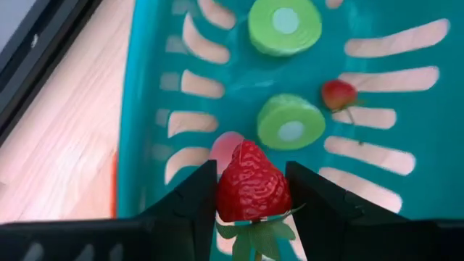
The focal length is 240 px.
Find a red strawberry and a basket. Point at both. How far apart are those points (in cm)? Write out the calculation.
Red strawberry: at (338, 90), depth ~ 17.3 cm
Basket: at (201, 83), depth ~ 16.5 cm
Offset in the image plane ~ 10.0 cm
Depth offset = 17.3 - 16.5 = 0.8 cm
Total distance = sqrt(offset in the image plane**2 + depth offset**2) = sqrt(10.0**2 + 0.8**2) = 10.0 cm
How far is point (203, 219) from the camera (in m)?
0.070
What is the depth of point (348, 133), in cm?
18.5
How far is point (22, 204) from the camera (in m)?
0.173
